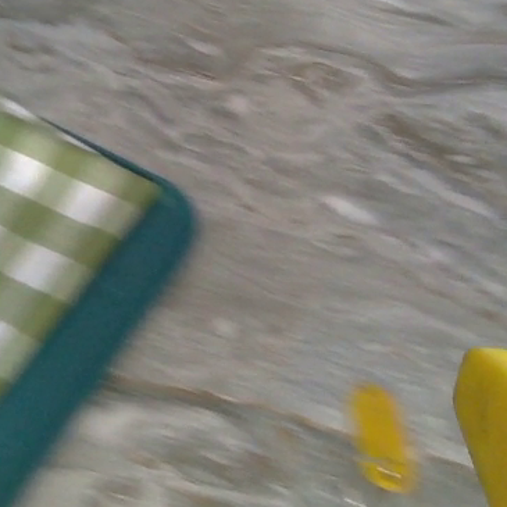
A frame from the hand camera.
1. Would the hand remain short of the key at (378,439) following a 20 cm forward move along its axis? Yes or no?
no
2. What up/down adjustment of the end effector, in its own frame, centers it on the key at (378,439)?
down: 15.9 cm
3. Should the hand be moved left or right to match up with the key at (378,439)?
right
